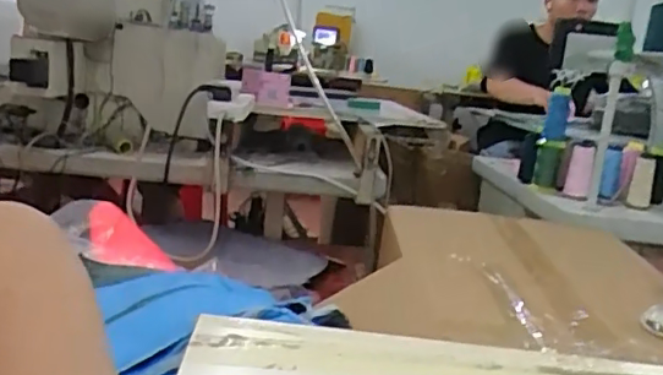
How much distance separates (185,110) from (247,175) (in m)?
0.169

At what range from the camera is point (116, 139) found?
1295 mm

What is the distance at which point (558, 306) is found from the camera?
95.7cm

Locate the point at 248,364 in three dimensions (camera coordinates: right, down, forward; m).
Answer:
(-0.068, 0.145, 0.559)

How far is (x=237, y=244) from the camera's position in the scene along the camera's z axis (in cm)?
124.0

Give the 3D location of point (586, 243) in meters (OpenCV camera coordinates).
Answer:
(0.405, 0.088, 1.091)

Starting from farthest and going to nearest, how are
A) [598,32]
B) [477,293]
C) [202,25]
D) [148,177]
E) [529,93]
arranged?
[529,93] → [598,32] → [202,25] → [148,177] → [477,293]

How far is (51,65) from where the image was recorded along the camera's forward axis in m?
1.159

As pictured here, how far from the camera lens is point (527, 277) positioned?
3.084 feet

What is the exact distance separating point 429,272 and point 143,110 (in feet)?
2.211

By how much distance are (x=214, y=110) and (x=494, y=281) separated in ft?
1.961

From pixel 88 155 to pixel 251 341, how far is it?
2.535 ft

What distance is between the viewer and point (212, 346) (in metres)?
0.578

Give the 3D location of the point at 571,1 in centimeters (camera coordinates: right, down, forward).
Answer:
(79.3, -61.2, 225.2)

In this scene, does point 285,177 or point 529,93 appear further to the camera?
point 529,93

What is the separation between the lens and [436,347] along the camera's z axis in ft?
2.079

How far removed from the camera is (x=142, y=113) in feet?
4.280

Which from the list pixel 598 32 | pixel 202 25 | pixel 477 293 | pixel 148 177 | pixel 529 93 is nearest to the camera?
pixel 477 293

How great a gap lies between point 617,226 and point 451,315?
53.0 cm

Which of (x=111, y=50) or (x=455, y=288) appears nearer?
(x=455, y=288)

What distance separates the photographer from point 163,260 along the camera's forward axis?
3.442 ft

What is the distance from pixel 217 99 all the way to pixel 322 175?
24.6 cm
